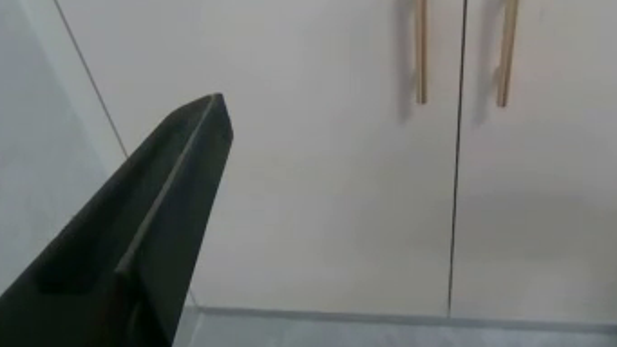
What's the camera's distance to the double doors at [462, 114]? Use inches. 23.7
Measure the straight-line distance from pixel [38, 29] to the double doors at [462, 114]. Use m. 0.441
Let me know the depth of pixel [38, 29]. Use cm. 62.9
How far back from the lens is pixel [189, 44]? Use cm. 60.3
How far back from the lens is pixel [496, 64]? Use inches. 21.5
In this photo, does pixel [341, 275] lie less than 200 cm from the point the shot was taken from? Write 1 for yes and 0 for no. 1
